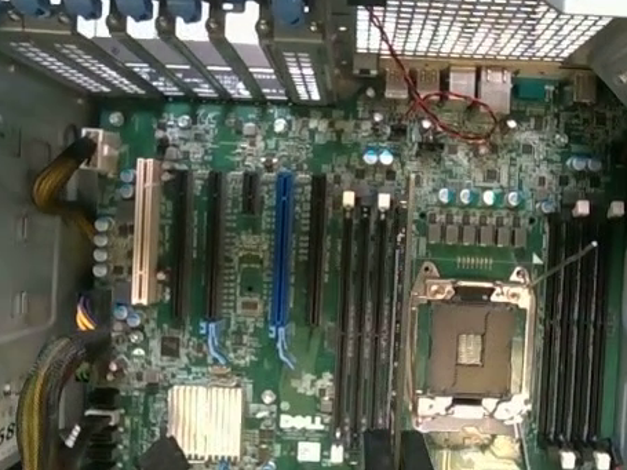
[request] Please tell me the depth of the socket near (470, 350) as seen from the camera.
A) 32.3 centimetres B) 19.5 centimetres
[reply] A
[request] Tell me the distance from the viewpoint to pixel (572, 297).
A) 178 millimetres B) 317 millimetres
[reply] B
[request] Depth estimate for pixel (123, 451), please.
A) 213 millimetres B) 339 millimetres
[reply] B
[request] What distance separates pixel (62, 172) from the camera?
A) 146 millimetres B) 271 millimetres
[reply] B
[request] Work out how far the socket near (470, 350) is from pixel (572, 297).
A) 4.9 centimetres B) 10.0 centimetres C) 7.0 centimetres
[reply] C
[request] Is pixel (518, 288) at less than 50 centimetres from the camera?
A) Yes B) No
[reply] A
